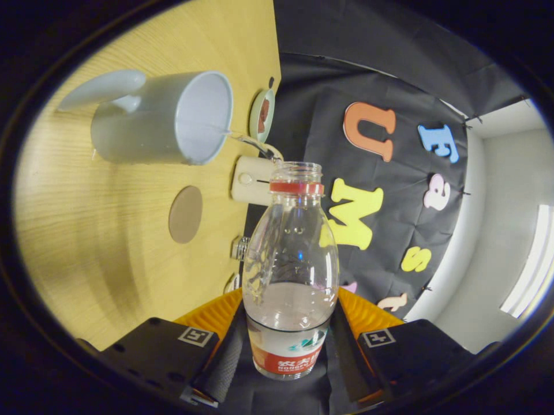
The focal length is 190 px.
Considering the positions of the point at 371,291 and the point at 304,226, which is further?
the point at 371,291

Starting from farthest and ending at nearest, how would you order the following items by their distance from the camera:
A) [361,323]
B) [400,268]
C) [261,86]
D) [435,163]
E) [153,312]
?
[400,268], [435,163], [261,86], [153,312], [361,323]

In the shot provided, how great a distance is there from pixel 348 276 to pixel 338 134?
854mm

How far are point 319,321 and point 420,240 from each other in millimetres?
1215

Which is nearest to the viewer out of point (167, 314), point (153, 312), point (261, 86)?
point (153, 312)

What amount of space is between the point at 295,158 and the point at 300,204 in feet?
2.38

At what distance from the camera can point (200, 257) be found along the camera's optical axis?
1.202 ft

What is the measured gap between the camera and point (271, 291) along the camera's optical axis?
9.3 cm

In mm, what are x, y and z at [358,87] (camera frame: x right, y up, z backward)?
(399, 715, -710)

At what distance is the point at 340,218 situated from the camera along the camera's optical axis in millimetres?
855

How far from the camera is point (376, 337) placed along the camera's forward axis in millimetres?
56

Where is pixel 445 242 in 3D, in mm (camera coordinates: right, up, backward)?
(1224, -280, -945)

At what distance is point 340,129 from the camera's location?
764mm

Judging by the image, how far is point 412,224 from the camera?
0.90m

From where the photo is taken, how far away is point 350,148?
0.79 m

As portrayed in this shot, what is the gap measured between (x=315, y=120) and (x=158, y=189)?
75.5 cm

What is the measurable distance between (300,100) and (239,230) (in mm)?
694

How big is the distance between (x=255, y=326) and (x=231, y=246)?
0.49 metres

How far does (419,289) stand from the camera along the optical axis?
101.8 centimetres

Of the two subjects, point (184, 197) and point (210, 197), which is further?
point (210, 197)

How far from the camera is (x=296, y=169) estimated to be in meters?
0.10

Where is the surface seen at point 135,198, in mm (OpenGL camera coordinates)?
(-156, 13, -166)

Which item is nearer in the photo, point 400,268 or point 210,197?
point 210,197
